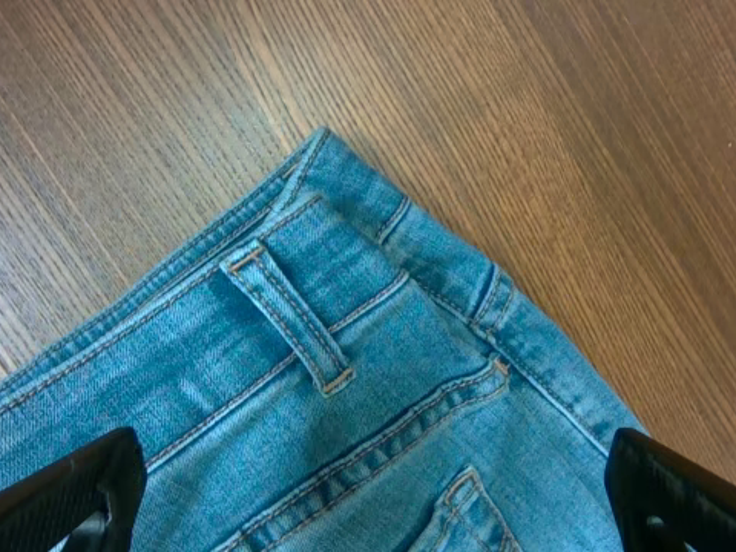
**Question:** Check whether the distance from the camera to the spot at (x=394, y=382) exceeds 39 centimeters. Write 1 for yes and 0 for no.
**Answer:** 0

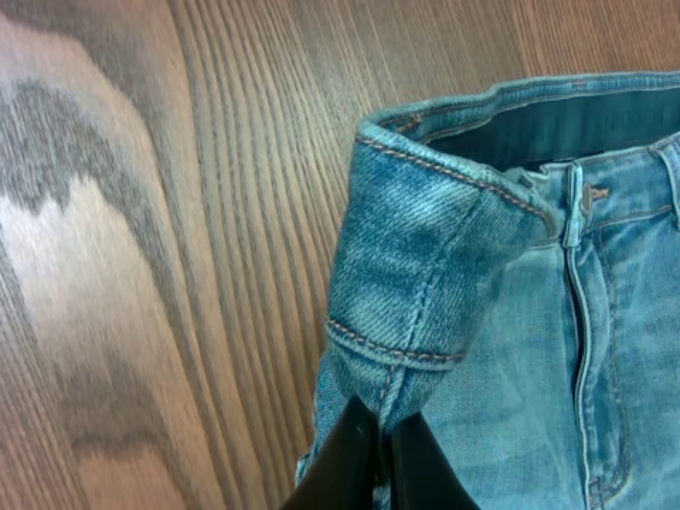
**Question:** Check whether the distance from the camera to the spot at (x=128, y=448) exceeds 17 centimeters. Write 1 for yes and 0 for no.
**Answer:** 1

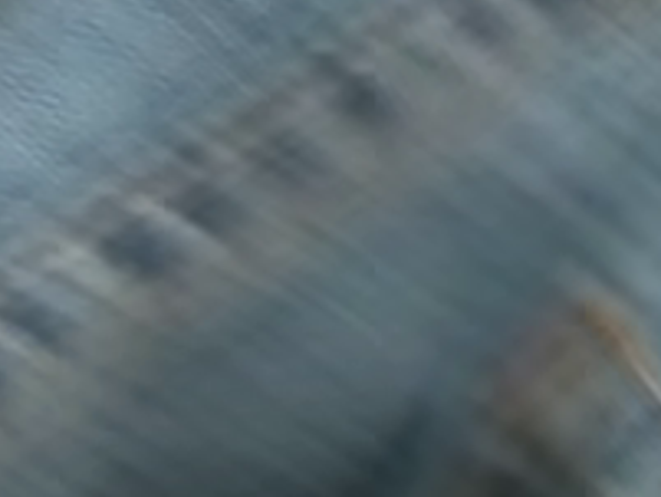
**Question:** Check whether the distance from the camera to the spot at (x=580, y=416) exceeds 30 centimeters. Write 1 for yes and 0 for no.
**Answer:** 0

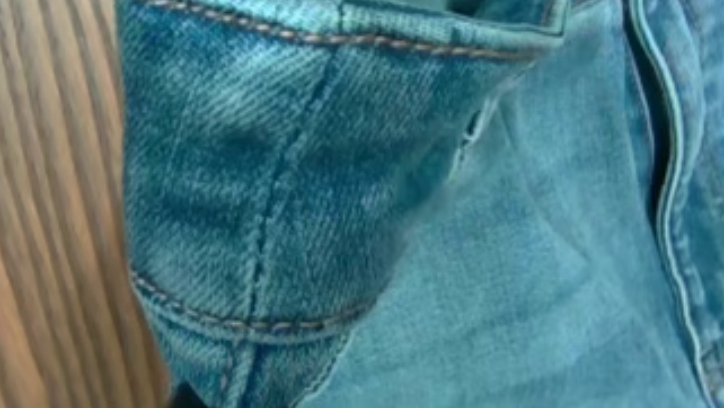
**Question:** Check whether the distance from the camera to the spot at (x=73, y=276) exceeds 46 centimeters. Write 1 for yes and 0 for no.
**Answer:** 0

